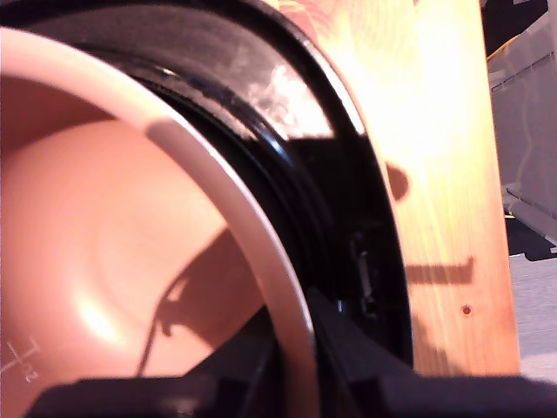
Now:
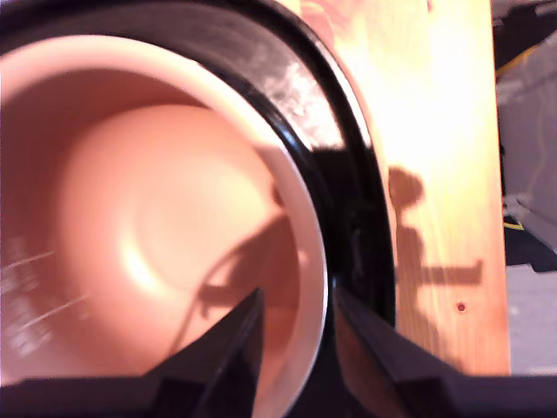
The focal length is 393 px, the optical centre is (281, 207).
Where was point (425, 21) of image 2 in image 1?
[411, 14]
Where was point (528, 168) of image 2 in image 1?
[516, 158]
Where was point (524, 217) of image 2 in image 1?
[515, 206]
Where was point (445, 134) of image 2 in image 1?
[438, 131]
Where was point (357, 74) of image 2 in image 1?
[343, 73]
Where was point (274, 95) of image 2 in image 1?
[260, 103]
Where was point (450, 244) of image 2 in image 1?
[451, 245]
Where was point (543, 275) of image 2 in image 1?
[535, 263]
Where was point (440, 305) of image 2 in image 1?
[444, 308]
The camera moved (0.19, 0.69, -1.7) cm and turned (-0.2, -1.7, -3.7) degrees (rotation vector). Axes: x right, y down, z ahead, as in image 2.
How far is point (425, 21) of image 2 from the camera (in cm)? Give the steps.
Match in image 1: (411, 14)
Lens distortion: small
With the camera's turn undone = (411, 14) rotated by (0.2, 1.7, 3.7) degrees = (437, 19)
Parallax in x = 437 - 425 = 12 px
Pixels from centre = 437 - 281 = 156 px
Depth = (focal length * move right - pixels from centre * move ahead) / parallax = (393 * 0.19 - 156 * (-1.7)) / 12 = (74.67 - (-265.2)) / 12 = 339.87 / 12 = 28.3 cm
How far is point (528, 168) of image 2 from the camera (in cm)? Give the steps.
Match in image 1: (516, 158)
Lens distortion: small
With the camera's turn undone = (516, 158) rotated by (0.2, 1.7, 3.7) degrees = (535, 172)
Parallax in x = 535 - 528 = 7 px, too small to triangulate
Depth by eye ~ 71.6 cm
